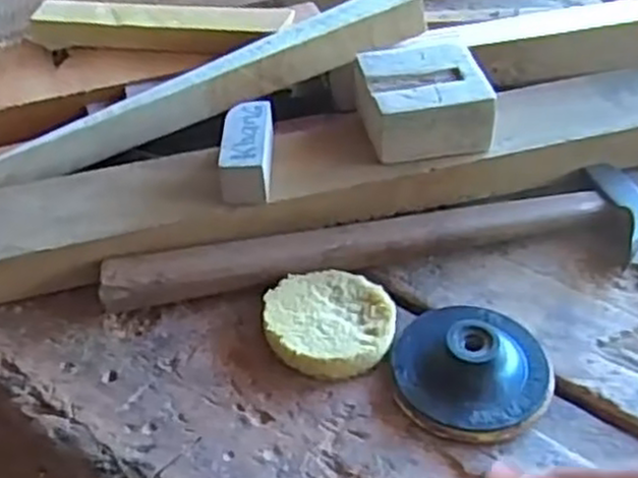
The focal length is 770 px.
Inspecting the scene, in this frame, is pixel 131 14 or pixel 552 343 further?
pixel 131 14

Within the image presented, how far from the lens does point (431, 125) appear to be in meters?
0.502

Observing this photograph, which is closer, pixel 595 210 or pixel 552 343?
pixel 552 343

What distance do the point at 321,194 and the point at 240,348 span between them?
0.115 meters

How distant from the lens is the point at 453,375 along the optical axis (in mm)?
428

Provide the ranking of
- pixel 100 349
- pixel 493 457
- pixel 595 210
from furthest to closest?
pixel 595 210, pixel 100 349, pixel 493 457

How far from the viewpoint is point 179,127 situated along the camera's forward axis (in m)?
0.552

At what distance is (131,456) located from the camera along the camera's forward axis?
407mm

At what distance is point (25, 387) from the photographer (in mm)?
443

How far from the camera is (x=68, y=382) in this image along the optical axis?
445 millimetres

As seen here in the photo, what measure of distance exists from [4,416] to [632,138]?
457 mm

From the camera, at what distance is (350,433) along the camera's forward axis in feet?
1.380

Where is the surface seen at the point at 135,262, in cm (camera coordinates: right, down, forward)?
(-11.4, 1.5, 47.5)

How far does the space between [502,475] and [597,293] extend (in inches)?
9.62

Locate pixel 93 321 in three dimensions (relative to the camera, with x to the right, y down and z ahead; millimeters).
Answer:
(-143, 53, 482)

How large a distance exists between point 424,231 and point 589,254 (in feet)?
0.377

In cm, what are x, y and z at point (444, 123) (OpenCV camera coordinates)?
(8.2, -7.6, 50.4)

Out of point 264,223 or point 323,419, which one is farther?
point 264,223

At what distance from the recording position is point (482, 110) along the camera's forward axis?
0.505m

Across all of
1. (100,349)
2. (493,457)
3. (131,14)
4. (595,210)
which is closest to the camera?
(493,457)

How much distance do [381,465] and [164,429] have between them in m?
0.120

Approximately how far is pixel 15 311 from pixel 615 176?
418mm

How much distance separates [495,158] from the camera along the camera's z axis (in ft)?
1.723
